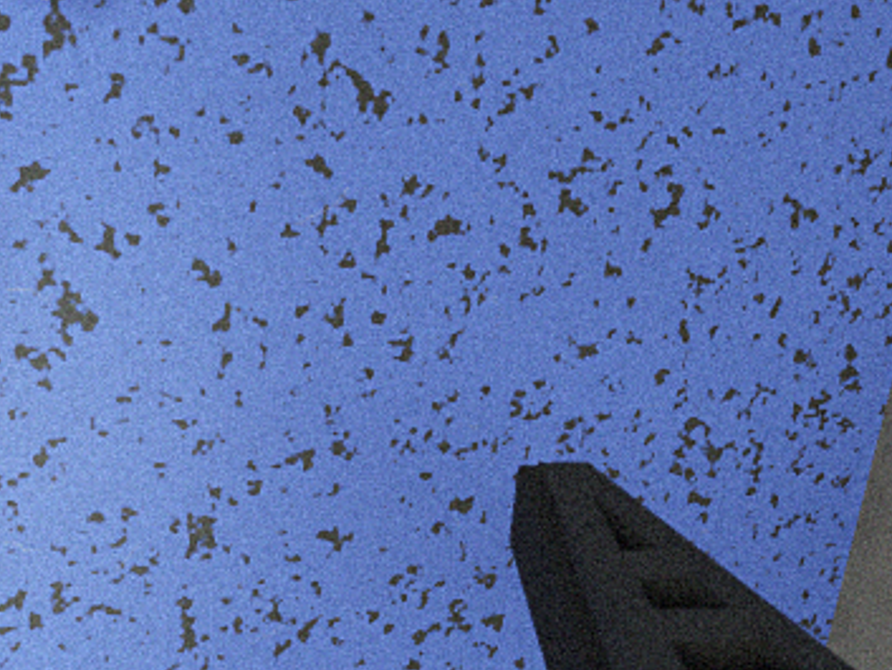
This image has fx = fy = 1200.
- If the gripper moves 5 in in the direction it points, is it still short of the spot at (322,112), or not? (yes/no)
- yes
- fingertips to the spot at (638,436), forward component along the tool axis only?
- Around 6.6 in to go.
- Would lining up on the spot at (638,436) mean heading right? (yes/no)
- yes
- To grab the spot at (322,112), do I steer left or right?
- I'd say right.
